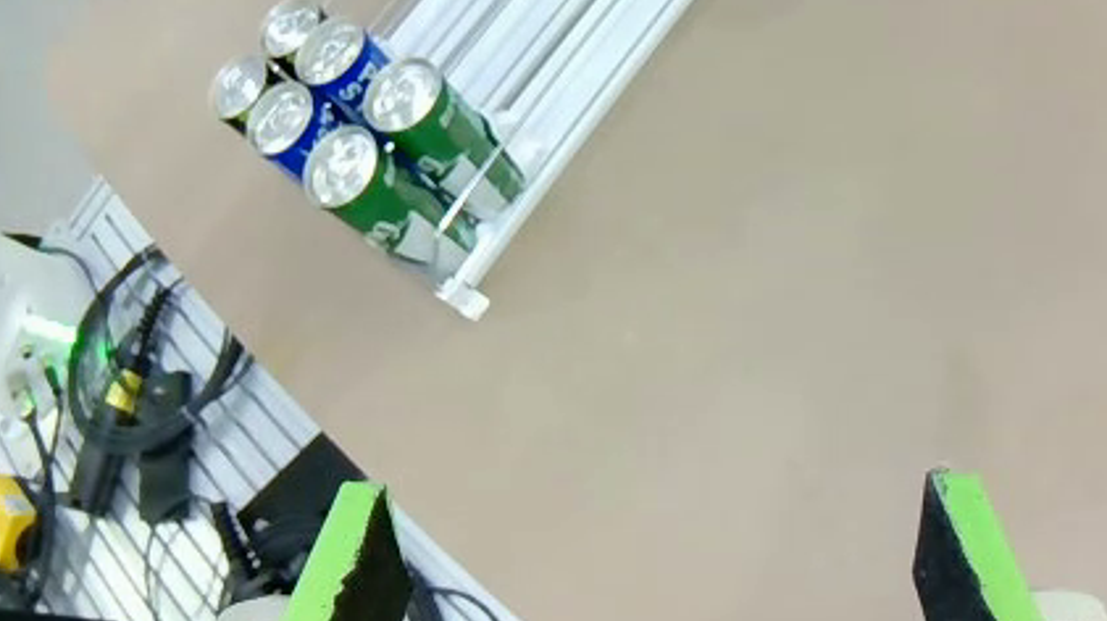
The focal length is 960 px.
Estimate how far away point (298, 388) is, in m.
0.65
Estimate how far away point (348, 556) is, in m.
0.11
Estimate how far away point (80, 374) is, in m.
0.88
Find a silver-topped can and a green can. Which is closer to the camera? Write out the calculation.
Silver-topped can: pixel (243, 80), depth ≈ 62.2 cm
Green can: pixel (353, 180), depth ≈ 53.4 cm
Depths: 53.4 < 62.2
Closer to the camera: green can
